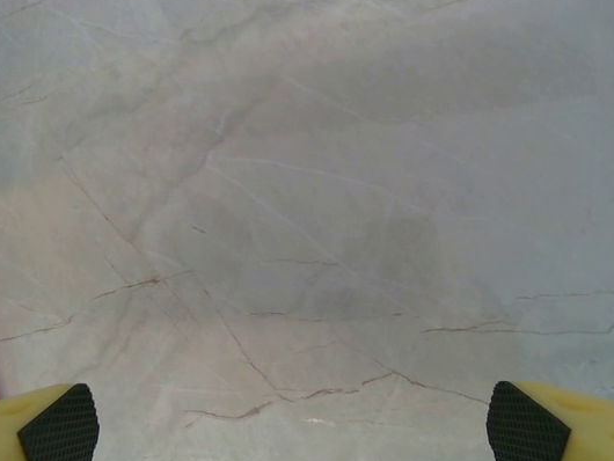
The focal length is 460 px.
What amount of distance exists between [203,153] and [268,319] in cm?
5.9

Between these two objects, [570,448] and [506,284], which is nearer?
[570,448]

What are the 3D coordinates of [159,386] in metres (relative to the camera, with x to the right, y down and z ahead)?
(-0.050, 0.052, 0.149)

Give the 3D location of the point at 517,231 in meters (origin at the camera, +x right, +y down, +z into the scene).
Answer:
(0.060, 0.000, 0.133)

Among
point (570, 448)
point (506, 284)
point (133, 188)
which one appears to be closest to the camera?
point (570, 448)

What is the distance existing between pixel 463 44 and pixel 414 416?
11.2cm

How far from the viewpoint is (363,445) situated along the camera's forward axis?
0.137 meters

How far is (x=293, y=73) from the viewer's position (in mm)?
146

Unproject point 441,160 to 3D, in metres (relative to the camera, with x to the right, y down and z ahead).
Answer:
(0.040, -0.021, 0.137)

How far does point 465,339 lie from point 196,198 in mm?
94

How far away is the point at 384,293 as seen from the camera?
139 mm

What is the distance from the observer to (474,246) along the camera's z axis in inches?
5.31

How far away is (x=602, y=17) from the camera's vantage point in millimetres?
132

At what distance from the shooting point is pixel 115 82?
157mm

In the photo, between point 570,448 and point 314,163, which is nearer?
point 570,448

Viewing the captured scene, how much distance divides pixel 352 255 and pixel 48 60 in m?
0.132

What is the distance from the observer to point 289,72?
5.77 inches

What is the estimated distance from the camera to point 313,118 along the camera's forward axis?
0.145m

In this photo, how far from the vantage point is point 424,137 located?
0.455ft

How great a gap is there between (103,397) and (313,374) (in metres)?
0.074

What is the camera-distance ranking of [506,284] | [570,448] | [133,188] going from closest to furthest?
[570,448]
[506,284]
[133,188]

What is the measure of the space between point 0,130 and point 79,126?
3.4cm

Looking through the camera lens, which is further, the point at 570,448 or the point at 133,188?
the point at 133,188
